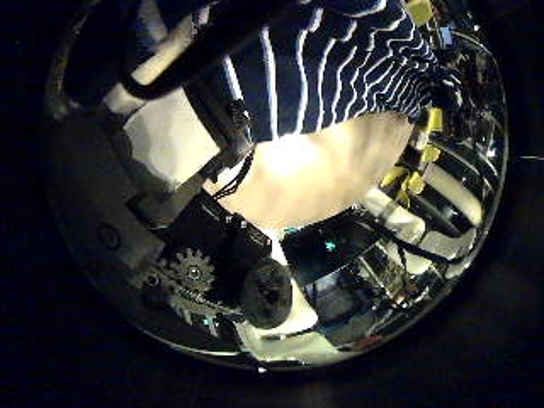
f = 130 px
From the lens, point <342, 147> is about 0.223 m away.
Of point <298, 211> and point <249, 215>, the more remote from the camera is point <298, 211>.
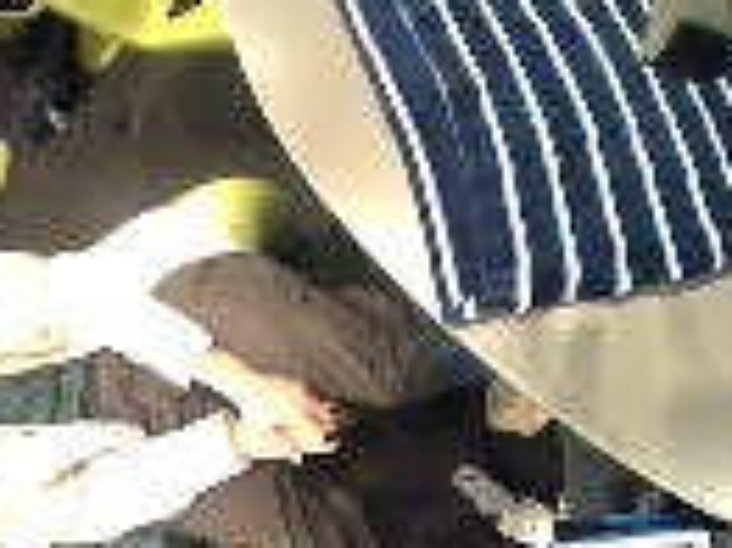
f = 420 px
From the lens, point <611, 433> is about 0.222 m away.
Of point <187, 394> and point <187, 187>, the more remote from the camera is point <187, 187>.
